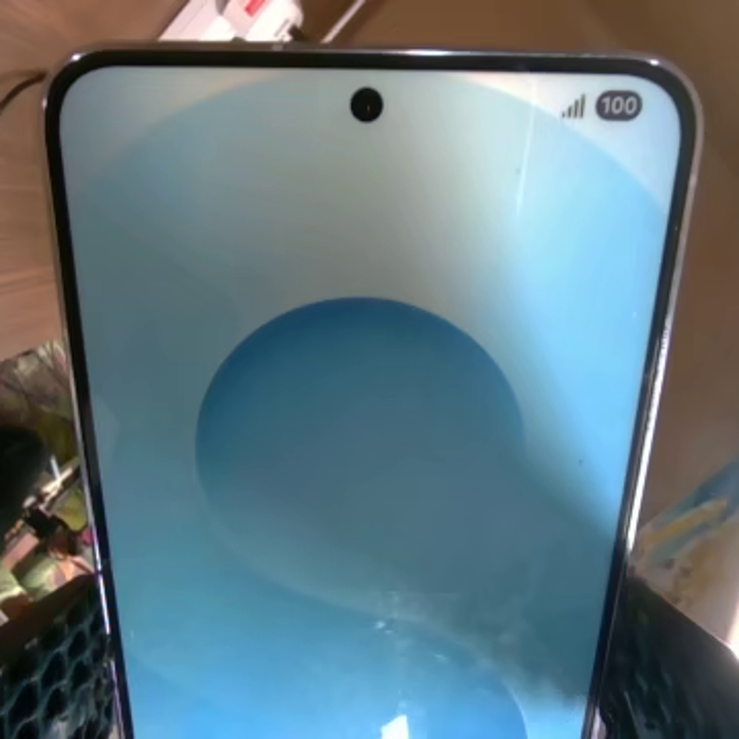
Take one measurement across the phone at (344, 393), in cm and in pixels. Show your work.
Real size ≈ 6.9 cm
Edge pixels: (76, 393), (655, 393)
Size in the image = 655 - 76 = 579 px
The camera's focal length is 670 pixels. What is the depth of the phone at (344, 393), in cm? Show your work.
Depth = focal length · real size / size in the image = 670 · 6.9 / 579 = 8.0 cm
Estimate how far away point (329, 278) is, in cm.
7.6
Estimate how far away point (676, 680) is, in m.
0.07
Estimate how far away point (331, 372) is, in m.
0.08
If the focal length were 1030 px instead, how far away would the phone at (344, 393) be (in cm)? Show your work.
Depth = focal length · real size / size in the image = 1030 · 6.9 / 579 = 12.3 cm
